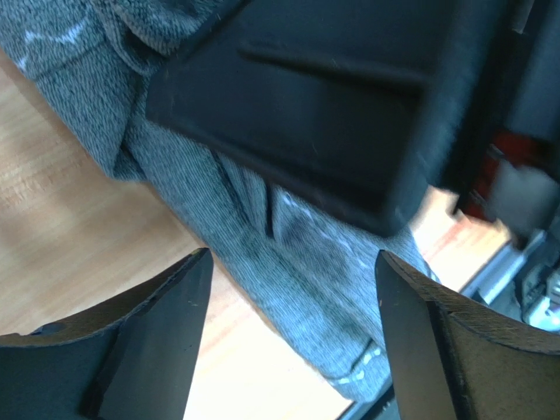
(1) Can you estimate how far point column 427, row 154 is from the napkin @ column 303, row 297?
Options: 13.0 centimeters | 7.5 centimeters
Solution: 13.0 centimeters
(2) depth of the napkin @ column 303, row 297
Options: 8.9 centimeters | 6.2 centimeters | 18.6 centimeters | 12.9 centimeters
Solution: 18.6 centimeters
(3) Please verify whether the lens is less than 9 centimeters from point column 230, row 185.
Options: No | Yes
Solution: No
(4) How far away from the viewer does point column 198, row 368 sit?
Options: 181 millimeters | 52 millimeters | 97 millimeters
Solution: 181 millimeters
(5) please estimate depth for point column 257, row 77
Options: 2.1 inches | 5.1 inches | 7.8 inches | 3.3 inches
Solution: 3.3 inches
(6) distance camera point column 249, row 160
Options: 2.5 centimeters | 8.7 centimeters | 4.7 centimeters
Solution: 8.7 centimeters
